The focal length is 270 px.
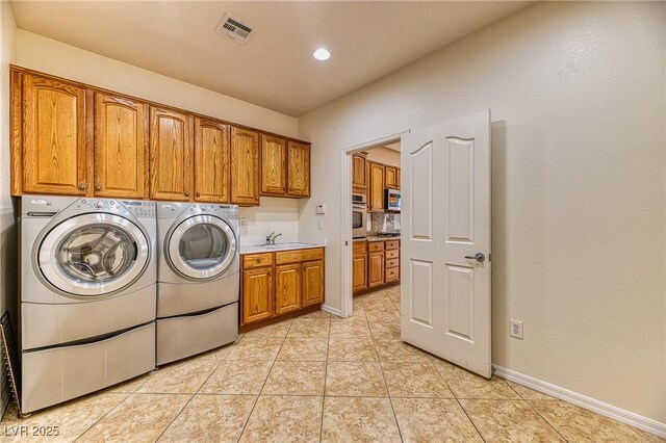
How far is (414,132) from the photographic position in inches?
94.5

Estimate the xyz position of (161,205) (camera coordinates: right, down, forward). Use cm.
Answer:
(-139, -13, 217)

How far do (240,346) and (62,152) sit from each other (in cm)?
207

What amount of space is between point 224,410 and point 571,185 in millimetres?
2600

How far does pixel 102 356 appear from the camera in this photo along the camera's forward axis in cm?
183

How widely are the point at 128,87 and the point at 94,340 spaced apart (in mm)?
2215

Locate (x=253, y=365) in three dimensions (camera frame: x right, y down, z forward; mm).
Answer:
(-650, 1177, 2178)

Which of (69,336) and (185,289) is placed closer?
(69,336)

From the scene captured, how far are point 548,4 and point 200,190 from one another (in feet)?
10.1

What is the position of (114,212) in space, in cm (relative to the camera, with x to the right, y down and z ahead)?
(-154, -6, 188)

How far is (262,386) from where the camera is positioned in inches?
74.7

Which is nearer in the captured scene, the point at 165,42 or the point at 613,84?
the point at 613,84

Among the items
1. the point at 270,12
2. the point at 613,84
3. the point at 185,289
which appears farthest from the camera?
the point at 185,289

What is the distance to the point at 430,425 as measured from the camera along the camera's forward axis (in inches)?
60.0

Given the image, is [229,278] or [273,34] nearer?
[273,34]

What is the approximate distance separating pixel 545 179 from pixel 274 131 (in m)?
3.06

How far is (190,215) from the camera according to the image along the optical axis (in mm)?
2279

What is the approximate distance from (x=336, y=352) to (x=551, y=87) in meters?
2.57

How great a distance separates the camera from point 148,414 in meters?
1.63

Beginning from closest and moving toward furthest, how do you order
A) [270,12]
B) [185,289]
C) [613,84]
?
[613,84]
[270,12]
[185,289]

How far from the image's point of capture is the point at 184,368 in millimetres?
2148

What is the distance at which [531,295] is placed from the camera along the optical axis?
185 centimetres

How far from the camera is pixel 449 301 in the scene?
217 centimetres
